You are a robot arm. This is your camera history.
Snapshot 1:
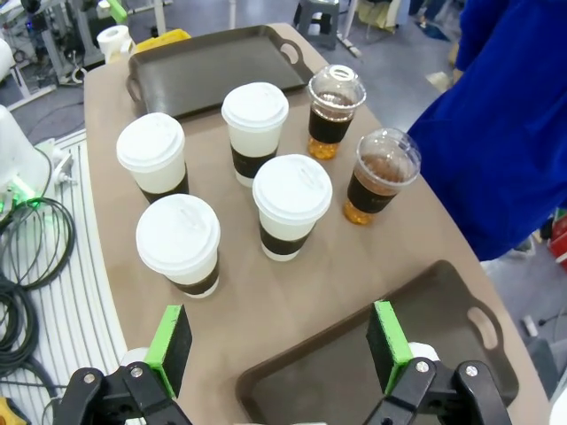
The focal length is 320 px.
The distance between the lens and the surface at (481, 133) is 19.1 inches.
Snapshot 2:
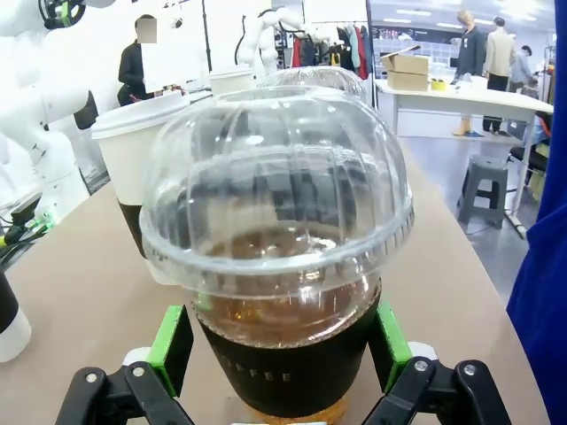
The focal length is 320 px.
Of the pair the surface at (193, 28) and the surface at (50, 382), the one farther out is the surface at (193, 28).
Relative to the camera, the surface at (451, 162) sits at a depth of 116.3 inches.
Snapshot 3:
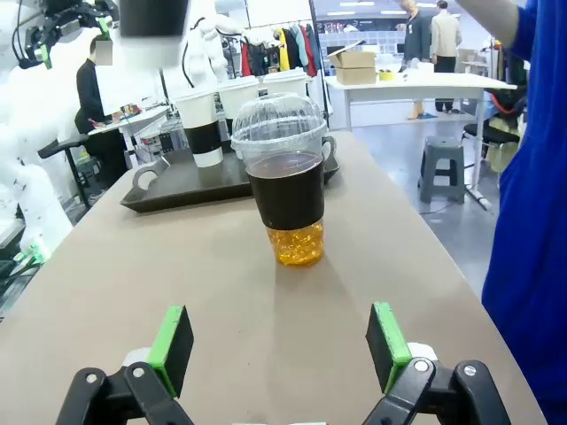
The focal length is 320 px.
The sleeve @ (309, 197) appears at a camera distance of 11.9 inches.
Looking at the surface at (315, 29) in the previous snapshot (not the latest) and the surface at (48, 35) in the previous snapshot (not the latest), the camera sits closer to the surface at (48, 35) in the previous snapshot (not the latest).
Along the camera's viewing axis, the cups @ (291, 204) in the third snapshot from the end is 13.3 inches out.
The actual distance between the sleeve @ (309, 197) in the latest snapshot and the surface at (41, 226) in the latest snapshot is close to 28.5 inches.
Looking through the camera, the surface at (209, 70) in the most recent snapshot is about 87.0 inches away.
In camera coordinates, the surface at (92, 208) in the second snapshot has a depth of 19.0 inches.
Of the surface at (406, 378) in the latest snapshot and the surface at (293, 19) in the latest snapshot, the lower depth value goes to the surface at (406, 378) in the latest snapshot.
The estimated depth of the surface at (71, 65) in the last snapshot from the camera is 101.9 inches.
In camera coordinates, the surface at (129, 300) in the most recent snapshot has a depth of 13.2 inches.
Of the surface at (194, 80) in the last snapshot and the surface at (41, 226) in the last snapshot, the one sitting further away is the surface at (194, 80) in the last snapshot.
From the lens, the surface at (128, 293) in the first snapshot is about 17.1 inches away.
